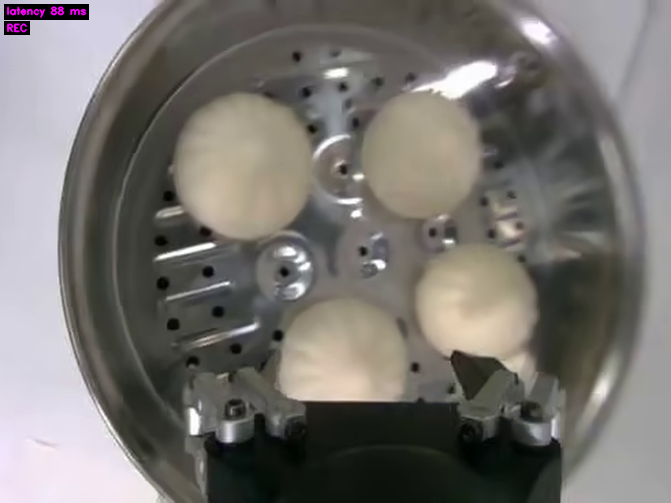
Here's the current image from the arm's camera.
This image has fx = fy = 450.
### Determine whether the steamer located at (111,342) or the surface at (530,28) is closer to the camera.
the steamer located at (111,342)

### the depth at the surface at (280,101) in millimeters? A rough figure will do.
274 millimetres

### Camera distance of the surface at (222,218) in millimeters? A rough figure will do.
227 millimetres

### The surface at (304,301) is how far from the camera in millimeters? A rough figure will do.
269 millimetres

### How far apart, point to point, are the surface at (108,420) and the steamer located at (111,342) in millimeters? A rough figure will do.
38 millimetres

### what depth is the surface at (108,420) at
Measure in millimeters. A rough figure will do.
175 millimetres

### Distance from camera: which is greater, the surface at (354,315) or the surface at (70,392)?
the surface at (70,392)

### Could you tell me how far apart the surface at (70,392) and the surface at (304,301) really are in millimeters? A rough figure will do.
228 millimetres

